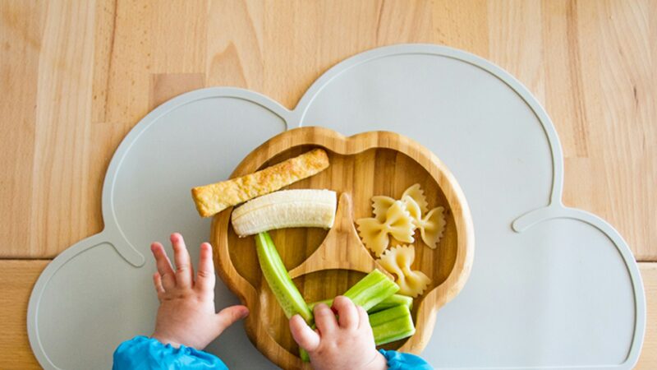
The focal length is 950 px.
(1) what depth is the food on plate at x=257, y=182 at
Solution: Depth: 707 mm.
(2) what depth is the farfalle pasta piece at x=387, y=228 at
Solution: Depth: 708 mm.
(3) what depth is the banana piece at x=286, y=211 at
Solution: Depth: 703 mm.
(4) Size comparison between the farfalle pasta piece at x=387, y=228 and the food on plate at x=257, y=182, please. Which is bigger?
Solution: Going with the food on plate.
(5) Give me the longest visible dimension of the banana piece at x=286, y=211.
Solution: 79 mm or so.
